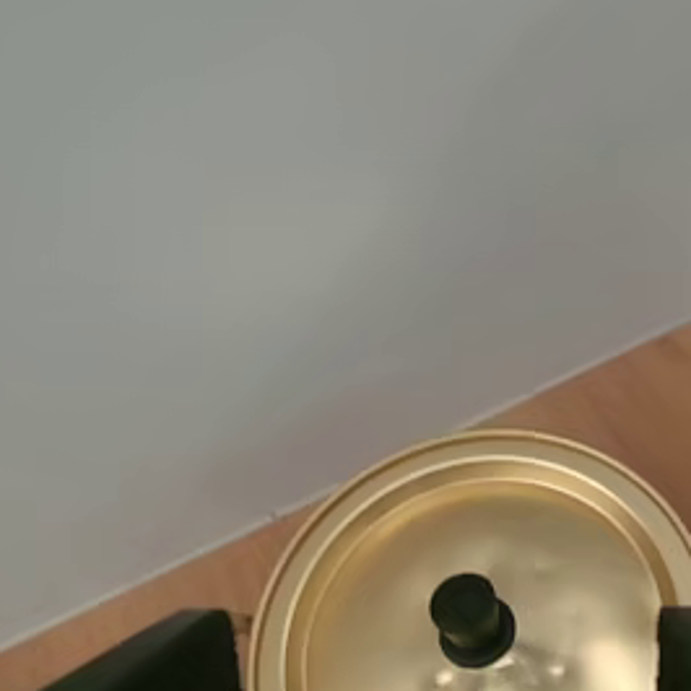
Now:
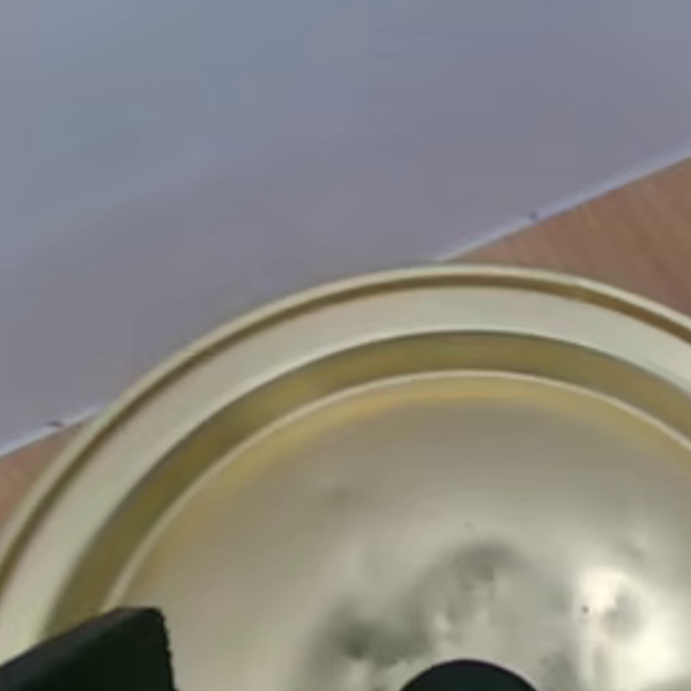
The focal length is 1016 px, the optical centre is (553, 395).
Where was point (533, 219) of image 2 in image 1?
[530, 393]
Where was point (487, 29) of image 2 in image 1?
[476, 297]
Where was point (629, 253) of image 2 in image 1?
[584, 408]
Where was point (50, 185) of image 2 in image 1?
[279, 380]
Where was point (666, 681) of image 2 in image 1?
[544, 579]
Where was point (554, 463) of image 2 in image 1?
[499, 489]
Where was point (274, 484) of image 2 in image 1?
[373, 503]
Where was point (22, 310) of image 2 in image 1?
[262, 443]
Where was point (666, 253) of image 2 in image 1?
[605, 407]
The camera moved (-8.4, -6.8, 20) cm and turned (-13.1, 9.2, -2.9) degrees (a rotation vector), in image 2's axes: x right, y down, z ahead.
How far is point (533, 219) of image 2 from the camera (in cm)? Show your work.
Match in image 1: (530, 393)
Lens distortion: small
Corrected for the turn = (530, 393) rotated by (13.1, -9.2, 2.9) degrees = (367, 148)
Disparity in x = 367 - 533 = -166 px
Pixels from centre = 367 - 553 = -186 px
Depth = (focal length × move right - pixels from centre × move ahead) / disparity = (1016 × (-8.4) - (-186) × 20) / (-166) = (-8534.4 - (-3720)) / (-166) = -4814.4 / (-166) = 29.0 cm
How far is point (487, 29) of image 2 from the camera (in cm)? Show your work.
Match in image 1: (476, 297)
Lens distortion: small
Corrected for the turn = (476, 297) rotated by (13.1, -9.2, 2.9) degrees = (311, 38)
Disparity in x = 311 - 487 = -176 px
Pixels from centre = 311 - 553 = -242 px
Depth = (focal length × move right - pixels from centre × move ahead) / disparity = (1016 × (-8.4) - (-242) × 20) / (-176) = (-8534.4 - (-4840)) / (-176) = -3694.4 / (-176) = 21.0 cm
